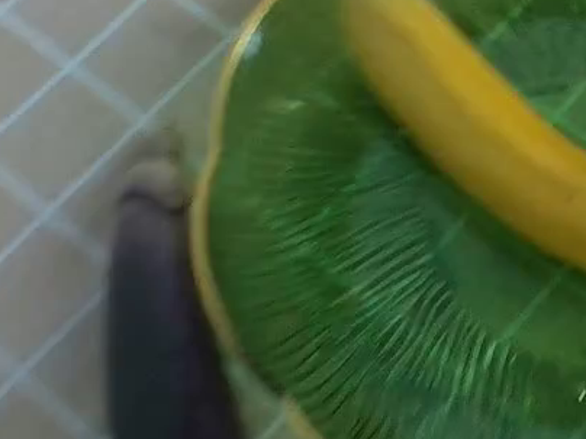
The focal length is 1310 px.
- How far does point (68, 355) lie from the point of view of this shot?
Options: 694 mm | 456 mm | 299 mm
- 456 mm
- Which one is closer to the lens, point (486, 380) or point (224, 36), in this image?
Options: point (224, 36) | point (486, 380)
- point (486, 380)
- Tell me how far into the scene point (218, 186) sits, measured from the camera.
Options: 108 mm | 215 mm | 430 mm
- 430 mm
